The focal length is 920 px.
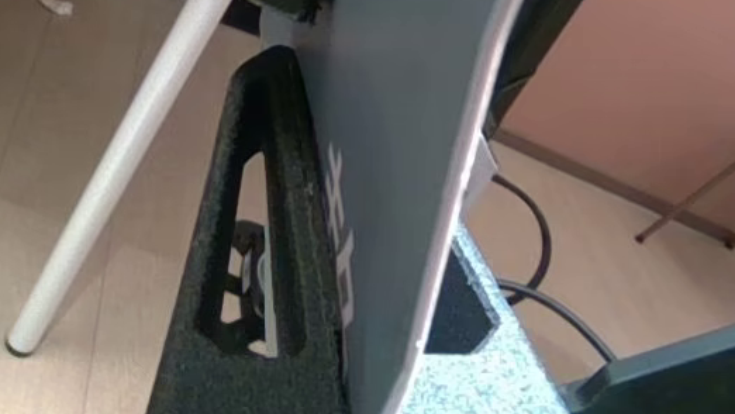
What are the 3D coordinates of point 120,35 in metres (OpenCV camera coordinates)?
(-0.511, -0.349, 1.811)

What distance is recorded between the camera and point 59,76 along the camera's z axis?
1.605m

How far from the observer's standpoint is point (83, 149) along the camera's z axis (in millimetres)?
1503

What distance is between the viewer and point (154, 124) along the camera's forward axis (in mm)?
956

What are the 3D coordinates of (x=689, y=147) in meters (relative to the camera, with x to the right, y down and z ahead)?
(0.815, -0.162, 2.528)

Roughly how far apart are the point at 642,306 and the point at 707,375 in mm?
2028

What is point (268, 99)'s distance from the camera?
0.119 meters

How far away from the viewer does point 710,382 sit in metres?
0.300

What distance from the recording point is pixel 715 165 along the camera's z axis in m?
2.581

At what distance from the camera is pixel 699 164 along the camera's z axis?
2.569 m

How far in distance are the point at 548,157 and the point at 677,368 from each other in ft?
7.328

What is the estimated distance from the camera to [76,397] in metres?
1.172

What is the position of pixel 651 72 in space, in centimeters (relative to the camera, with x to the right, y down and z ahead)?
(67.9, -33.4, 235.6)

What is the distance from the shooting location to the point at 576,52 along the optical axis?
2.294 metres
